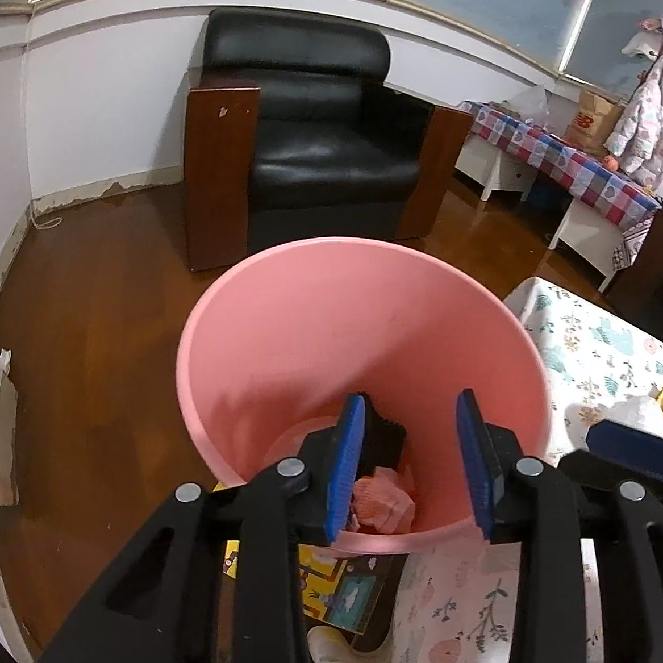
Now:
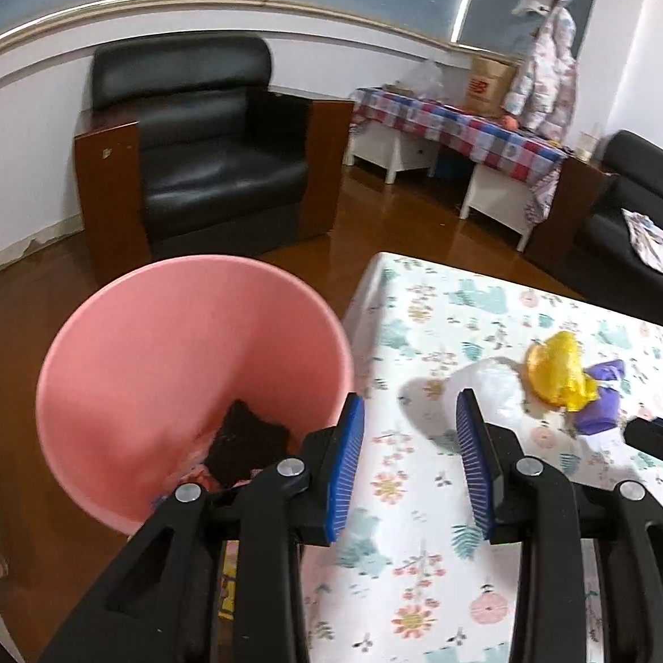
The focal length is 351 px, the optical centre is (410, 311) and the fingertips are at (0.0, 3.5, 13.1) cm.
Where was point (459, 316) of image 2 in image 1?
[600, 352]
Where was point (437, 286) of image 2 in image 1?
[582, 320]
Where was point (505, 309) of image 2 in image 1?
[632, 352]
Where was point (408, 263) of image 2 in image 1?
[559, 292]
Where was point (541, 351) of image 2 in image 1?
out of view
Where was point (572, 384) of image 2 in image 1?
out of view
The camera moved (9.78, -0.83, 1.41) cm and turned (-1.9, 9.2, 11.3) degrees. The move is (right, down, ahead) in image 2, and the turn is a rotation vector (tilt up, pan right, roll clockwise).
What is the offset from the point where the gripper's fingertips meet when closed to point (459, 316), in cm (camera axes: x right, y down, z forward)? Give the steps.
Match in image 1: (600, 352)
Lens distortion: too large to triangulate
Depth ≈ 33.6 cm
Right of the camera = (x - centre x) * depth / focal length = (459 - 410) * 33.6 / 351 = 4.7 cm
Down from the camera = (y - centre y) * depth / focal length = (316 - 311) * 33.6 / 351 = 0.5 cm
Offset = (right, down, depth) - fingertips = (4.7, 0.5, 33.6) - (0.0, 3.5, 13.1) = (4.7, -3.0, 20.5) cm
Between the fingers? no
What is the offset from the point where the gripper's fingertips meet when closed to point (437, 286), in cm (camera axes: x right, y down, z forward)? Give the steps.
Match in image 1: (582, 320)
Lens distortion: too large to triangulate
Depth ≈ 35.6 cm
Right of the camera = (x - centre x) * depth / focal length = (437 - 410) * 35.6 / 351 = 2.7 cm
Down from the camera = (y - centre y) * depth / focal length = (286 - 311) * 35.6 / 351 = -2.5 cm
Offset = (right, down, depth) - fingertips = (2.7, -2.5, 35.6) - (0.0, 3.5, 13.1) = (2.7, -6.0, 22.5) cm
Between the fingers? no
